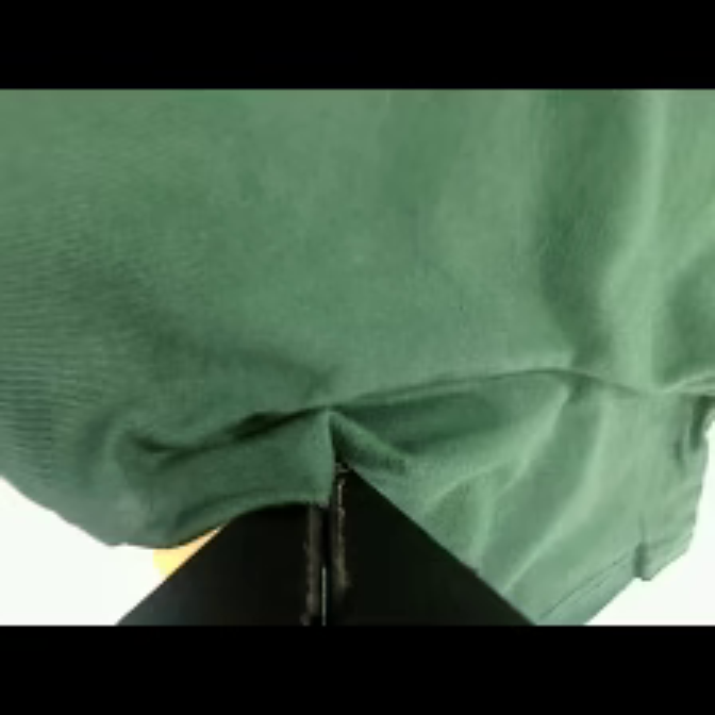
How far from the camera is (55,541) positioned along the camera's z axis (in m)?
0.15

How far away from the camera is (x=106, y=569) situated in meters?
0.16

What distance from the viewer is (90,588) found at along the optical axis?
0.16m
